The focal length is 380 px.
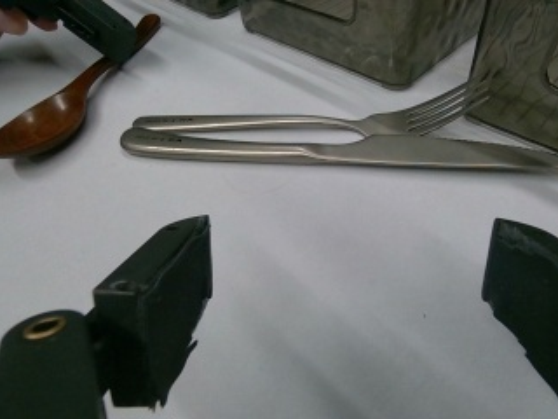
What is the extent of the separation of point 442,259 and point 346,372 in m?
0.06

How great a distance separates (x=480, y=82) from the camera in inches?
6.94

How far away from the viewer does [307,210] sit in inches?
6.60

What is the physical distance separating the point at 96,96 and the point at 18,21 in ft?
0.18

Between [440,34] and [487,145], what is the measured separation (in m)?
0.08

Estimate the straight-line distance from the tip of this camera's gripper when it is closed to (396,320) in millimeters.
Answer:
43

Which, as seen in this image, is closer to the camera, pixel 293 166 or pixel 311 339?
pixel 311 339

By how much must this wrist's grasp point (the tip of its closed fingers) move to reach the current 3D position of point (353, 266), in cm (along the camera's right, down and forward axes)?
(1.1, 1.5, 3.4)

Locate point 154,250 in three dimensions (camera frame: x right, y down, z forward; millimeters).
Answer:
(-25, 8, 78)

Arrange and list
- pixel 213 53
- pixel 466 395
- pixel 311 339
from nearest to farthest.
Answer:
pixel 466 395
pixel 311 339
pixel 213 53

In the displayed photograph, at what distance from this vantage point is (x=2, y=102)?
27.7 centimetres

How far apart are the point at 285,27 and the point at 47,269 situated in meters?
0.20

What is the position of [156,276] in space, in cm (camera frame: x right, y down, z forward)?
(-2.1, 1.2, 6.9)

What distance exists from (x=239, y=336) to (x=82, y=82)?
0.20m

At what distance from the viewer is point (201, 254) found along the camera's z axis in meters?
0.09

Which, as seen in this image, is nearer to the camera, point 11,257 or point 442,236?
point 442,236

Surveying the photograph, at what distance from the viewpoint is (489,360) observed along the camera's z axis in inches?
4.51

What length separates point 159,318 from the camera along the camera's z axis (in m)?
0.07

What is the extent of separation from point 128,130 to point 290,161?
10.2cm

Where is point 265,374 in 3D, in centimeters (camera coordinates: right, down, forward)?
(-0.4, 5.4, 12.5)

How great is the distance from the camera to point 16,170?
222mm

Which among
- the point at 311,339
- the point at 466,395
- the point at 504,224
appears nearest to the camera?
the point at 504,224

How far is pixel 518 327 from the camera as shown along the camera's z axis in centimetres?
8.1

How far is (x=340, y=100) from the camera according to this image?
217 mm

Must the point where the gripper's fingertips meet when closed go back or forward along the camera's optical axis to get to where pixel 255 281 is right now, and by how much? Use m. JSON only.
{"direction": "forward", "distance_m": 0.037}

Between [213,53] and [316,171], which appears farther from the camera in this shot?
[213,53]

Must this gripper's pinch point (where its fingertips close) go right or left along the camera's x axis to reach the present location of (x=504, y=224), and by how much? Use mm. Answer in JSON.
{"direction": "right", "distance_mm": 35}
